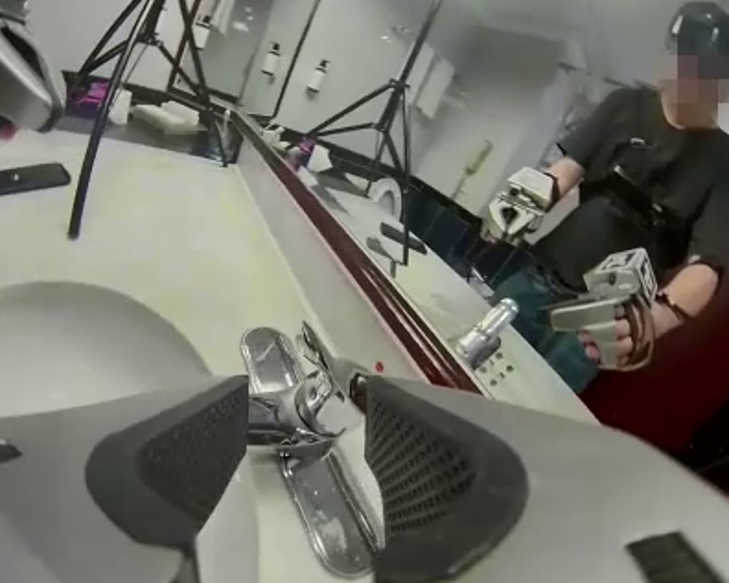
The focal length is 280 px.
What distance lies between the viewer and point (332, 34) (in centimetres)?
96.6

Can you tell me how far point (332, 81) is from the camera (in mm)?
1129

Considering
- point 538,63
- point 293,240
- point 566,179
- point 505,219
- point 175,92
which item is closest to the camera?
point 293,240

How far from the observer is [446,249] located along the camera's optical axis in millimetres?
1819

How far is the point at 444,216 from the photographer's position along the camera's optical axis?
5.891 ft

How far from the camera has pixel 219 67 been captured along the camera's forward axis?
87.9cm

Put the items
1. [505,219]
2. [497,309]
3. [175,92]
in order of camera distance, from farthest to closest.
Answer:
[175,92] > [505,219] > [497,309]

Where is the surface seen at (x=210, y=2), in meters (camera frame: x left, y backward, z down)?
(0.609, -0.664, -1.213)

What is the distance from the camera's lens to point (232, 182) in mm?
620

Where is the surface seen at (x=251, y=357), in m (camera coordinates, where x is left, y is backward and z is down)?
(0.124, -0.297, 0.078)

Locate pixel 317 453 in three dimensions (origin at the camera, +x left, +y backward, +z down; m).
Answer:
(0.038, -0.242, 0.149)

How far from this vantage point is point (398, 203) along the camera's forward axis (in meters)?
1.691

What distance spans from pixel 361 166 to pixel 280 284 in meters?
1.417

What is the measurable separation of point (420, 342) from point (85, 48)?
1.464 m

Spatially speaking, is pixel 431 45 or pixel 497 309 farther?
pixel 431 45

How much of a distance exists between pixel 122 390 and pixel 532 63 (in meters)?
2.153

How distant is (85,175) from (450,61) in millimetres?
1933

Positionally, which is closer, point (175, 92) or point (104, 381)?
point (104, 381)

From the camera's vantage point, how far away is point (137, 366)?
0.219 meters

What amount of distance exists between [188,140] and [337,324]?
0.822 metres

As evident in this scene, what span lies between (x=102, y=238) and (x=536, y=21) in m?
2.255

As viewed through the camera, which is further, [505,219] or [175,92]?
[175,92]

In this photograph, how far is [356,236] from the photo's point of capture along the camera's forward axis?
14.05 inches
